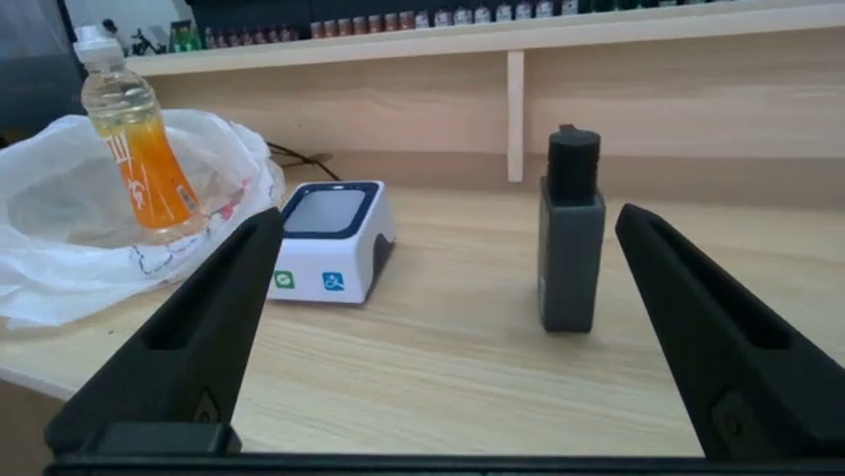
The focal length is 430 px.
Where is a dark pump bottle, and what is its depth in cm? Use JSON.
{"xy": [571, 197], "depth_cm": 27.3}
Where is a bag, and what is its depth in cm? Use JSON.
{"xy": [77, 259], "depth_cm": 41.6}
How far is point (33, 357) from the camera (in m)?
0.363
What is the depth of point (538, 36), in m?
0.440
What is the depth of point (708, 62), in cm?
47.2
